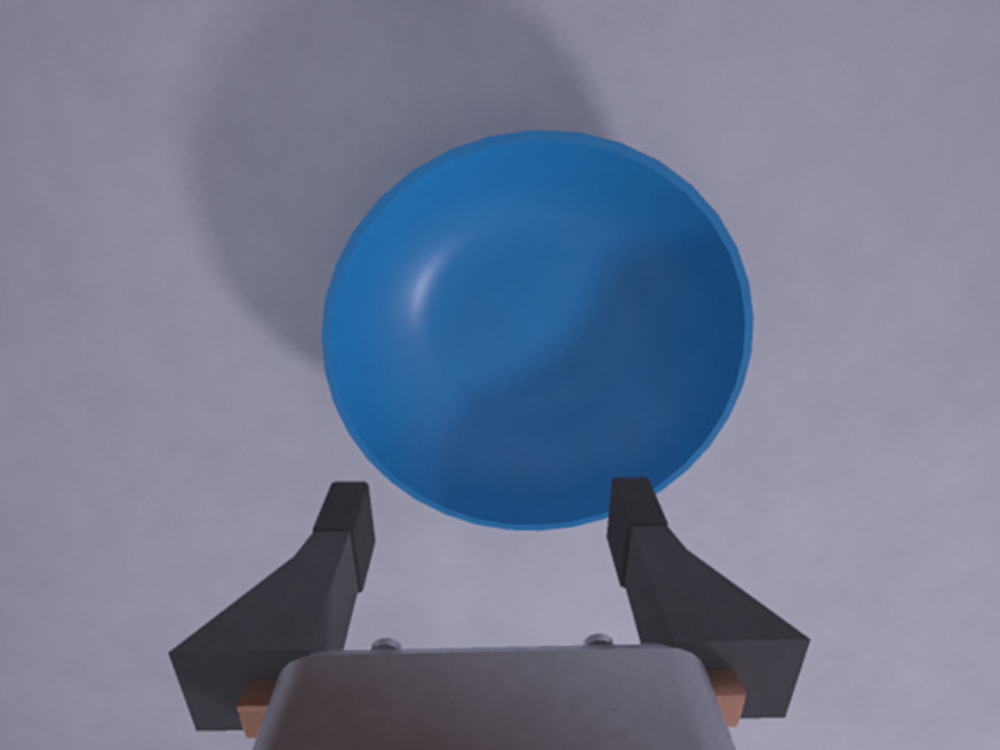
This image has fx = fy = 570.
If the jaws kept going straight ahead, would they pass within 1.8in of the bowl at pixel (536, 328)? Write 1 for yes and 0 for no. 1
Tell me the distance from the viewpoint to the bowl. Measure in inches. 9.6in.
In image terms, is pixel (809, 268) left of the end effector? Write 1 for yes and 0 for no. 0
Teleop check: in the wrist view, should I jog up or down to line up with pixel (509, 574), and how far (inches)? 5.2in down.
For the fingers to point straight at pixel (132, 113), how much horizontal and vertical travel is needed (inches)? 5.1in left / 3.6in up.
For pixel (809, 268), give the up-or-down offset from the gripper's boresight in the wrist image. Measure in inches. 1.3in up.
